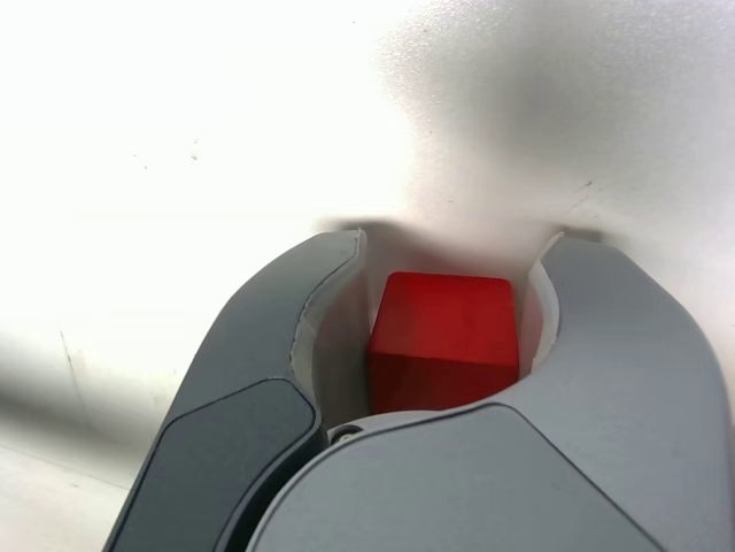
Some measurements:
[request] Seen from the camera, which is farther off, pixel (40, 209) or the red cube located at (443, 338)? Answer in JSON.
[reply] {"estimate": "pixel (40, 209)"}
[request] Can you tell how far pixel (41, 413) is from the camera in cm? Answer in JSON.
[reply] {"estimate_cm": 25.6}
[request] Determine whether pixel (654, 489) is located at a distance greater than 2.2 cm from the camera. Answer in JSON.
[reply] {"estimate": true}
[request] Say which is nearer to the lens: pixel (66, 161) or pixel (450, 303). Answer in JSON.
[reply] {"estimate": "pixel (450, 303)"}
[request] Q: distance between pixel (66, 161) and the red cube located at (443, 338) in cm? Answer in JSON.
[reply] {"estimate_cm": 14.2}
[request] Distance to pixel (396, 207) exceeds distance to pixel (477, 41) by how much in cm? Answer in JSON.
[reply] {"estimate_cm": 2.9}
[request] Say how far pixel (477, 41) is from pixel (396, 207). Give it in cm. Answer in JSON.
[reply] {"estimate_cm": 4.9}
